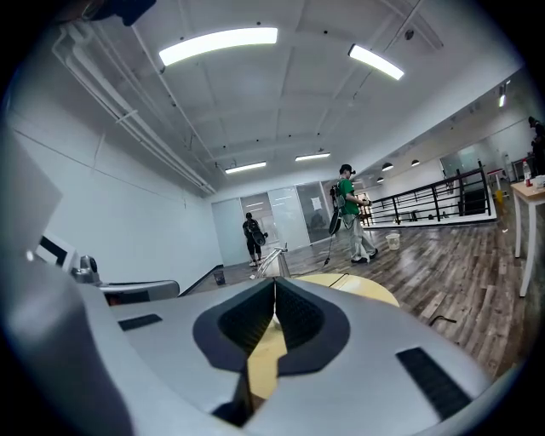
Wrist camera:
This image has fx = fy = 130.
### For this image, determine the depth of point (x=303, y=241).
15.9 ft

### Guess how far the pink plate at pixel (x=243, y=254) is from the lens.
I can't spot any pink plate.

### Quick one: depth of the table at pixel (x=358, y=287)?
1.4 ft

